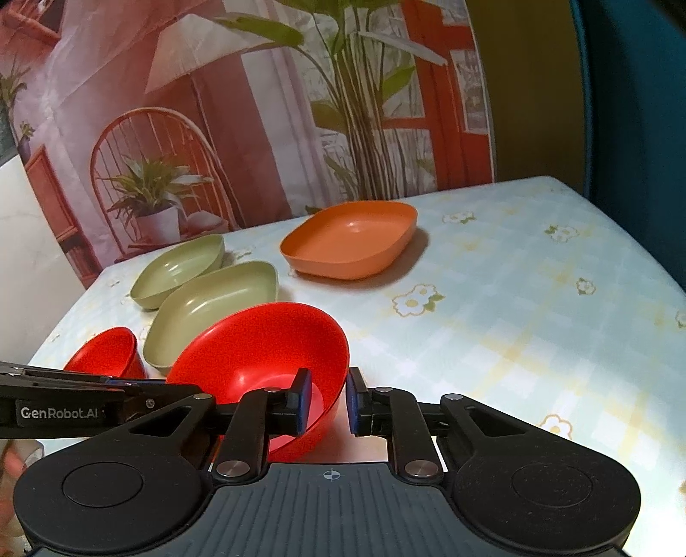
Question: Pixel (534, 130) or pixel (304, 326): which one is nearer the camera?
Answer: Looks like pixel (304, 326).

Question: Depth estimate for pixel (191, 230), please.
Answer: Pixel (191, 230) sits about 0.656 m away.

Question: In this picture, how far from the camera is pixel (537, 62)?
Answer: The depth is 0.334 m.

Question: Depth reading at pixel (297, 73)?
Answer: I'd estimate 0.429 m.

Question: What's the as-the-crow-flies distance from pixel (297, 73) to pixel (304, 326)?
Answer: Roughly 0.454 m in a straight line.

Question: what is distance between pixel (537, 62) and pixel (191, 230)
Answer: About 0.764 m apart.

